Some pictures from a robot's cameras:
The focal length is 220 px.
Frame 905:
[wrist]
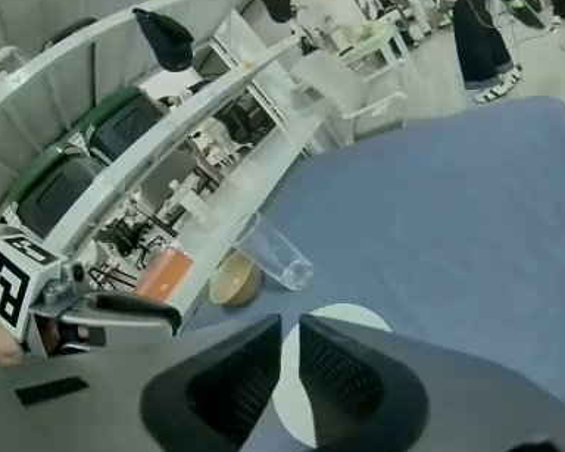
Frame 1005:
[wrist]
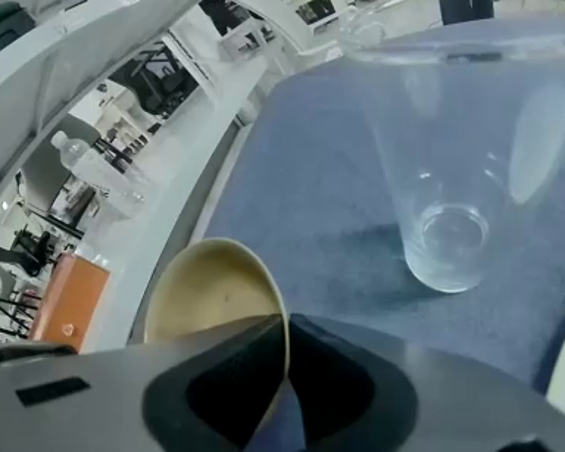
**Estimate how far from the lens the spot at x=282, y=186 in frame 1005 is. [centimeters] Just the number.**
22.3

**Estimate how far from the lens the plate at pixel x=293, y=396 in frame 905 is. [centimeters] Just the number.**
22.3

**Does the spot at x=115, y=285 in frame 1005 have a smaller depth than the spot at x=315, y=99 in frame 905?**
yes

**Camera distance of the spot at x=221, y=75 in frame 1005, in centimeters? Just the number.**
99.5

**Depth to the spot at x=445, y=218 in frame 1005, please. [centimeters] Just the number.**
12.6

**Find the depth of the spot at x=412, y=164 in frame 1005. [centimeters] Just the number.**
15.6

